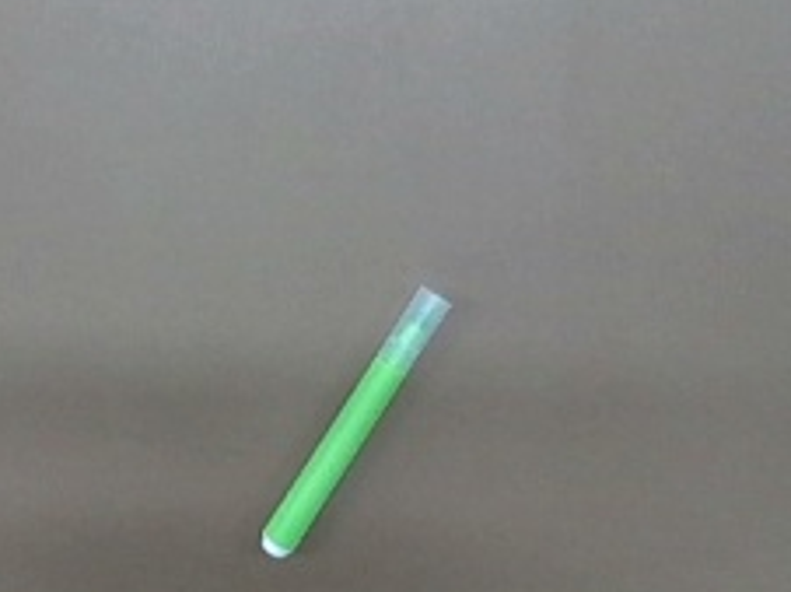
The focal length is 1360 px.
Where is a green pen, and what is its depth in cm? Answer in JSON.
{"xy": [386, 376], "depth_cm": 56.8}
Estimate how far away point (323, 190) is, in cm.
56.7
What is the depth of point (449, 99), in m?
0.56
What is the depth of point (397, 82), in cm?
56.0
